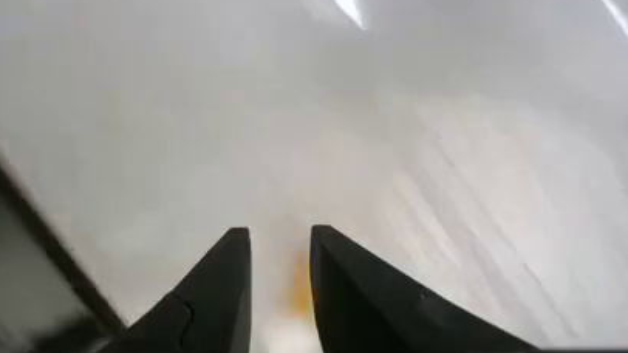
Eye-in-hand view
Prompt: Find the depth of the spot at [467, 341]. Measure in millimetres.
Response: Its depth is about 66 millimetres.

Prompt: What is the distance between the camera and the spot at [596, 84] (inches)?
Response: Roughly 8.6 inches from the viewpoint.

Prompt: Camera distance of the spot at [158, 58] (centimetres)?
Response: Approximately 26.1 centimetres.

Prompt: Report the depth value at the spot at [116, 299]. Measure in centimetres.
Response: Its depth is about 32.4 centimetres.

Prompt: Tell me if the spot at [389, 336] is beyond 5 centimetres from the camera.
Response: yes

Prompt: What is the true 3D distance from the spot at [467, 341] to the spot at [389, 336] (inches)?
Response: Estimated: 0.4 inches.

